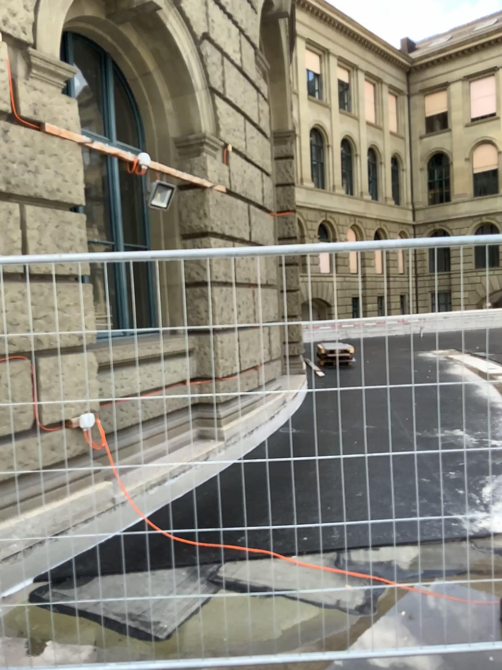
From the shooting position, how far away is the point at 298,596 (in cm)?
318

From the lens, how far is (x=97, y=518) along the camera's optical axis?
12.9 ft

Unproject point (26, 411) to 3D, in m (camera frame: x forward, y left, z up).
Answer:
(3.52, 1.44, -0.50)

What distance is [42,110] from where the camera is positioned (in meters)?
3.73

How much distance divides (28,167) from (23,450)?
1.84 metres

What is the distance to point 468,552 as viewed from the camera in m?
3.48

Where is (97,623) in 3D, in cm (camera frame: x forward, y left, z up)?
(302, 85, -159)

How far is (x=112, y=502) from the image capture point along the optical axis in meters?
4.04

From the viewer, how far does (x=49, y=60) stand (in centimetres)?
379

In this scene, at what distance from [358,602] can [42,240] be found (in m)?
3.01

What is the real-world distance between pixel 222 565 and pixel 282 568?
405mm

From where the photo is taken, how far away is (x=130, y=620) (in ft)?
9.88

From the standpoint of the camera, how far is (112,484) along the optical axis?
407cm

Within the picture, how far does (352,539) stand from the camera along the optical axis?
12.4ft

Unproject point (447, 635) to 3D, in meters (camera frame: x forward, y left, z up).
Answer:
(2.81, -1.00, -1.55)
